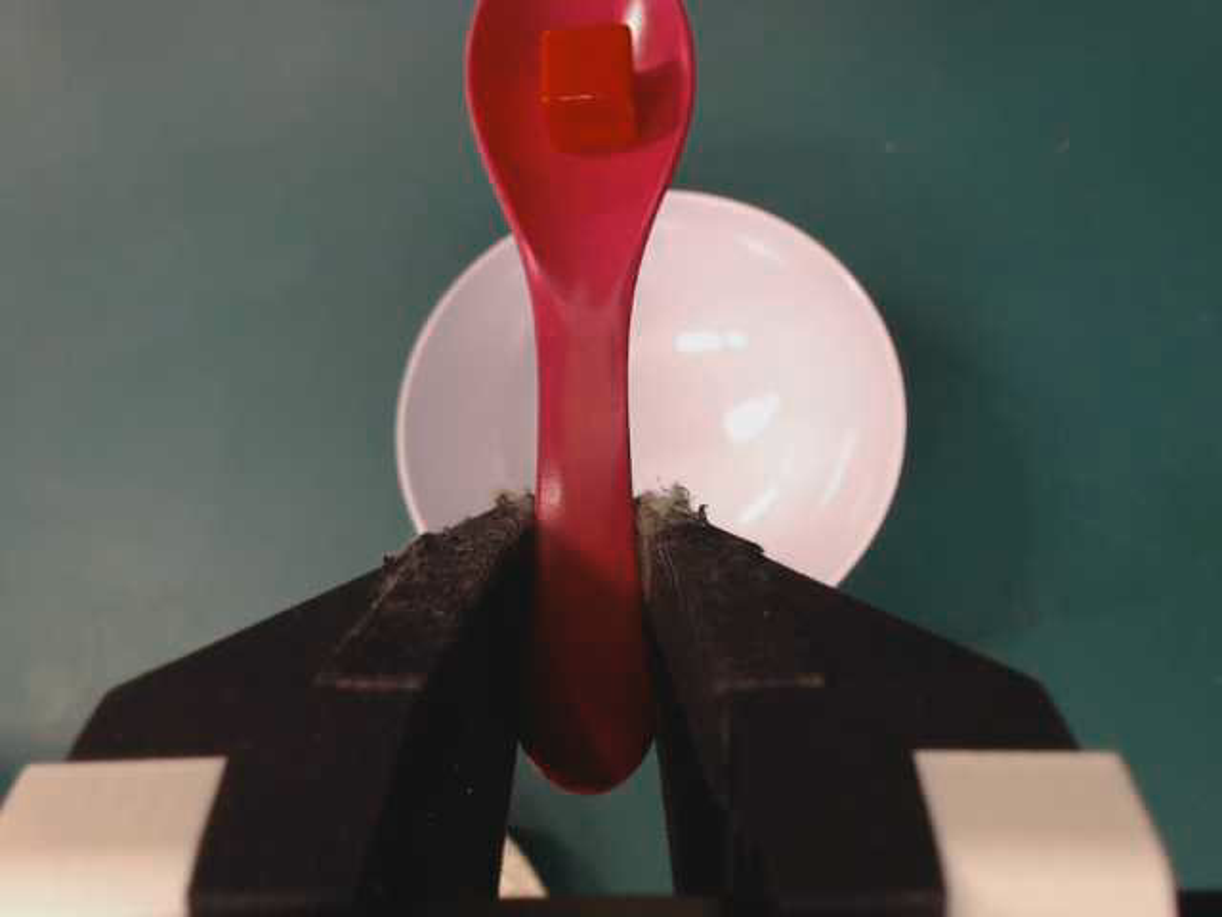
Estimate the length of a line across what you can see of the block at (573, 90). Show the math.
Actual size: about 1.3 cm
Edges: (538, 93), (634, 87)
Size in pixels = sqrt((634 - 538)^2 + (93 - 87)^2) = 96 px
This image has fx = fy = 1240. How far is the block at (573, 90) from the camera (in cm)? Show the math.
Distance = focal length * actual size / size in pixels = 1240 * 1.3 / 96 = 16.8 cm
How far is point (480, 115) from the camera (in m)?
0.173
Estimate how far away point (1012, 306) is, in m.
0.447
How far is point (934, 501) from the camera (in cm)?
42.5
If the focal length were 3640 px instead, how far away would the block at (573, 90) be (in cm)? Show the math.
Distance = focal length * actual size / size in pixels = 3640 * 1.3 / 96 = 49.3 cm
